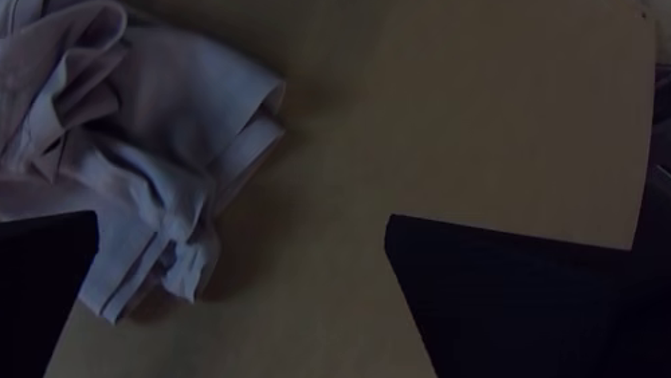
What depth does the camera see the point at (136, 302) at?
About 0.270 metres from the camera.
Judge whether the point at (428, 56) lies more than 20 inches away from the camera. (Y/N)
N
